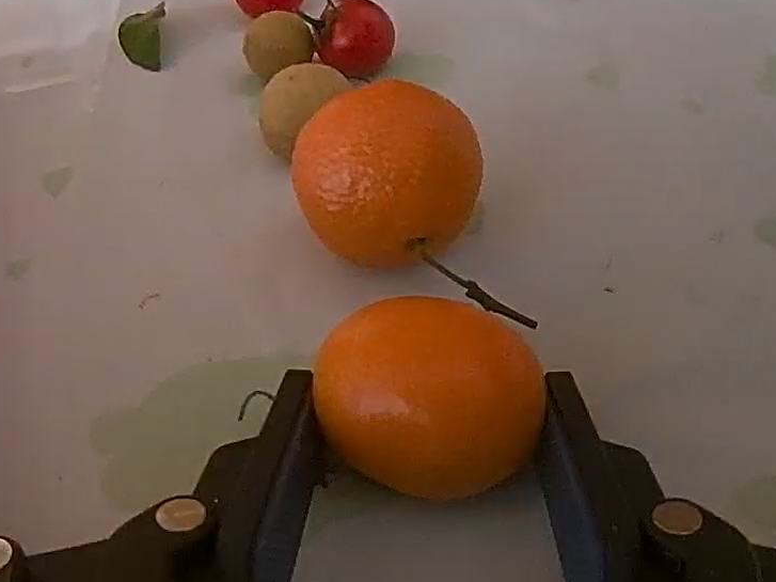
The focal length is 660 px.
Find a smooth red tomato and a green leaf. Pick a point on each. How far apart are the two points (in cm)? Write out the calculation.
Smooth red tomato: at (355, 35), depth: about 20.2 cm
Green leaf: at (142, 31), depth: about 22.3 cm
Offset in the image plane: about 8.5 cm
Depth offset = 22.3 - 20.2 = 2.1 cm
Straight-line distance = sqrt(offset in the image plane^2 + depth offset^2) = sqrt(8.5^2 + 2.1^2) = 8.8 cm
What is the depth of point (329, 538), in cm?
10.6
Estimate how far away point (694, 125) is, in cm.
19.4
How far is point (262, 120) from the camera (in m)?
0.174
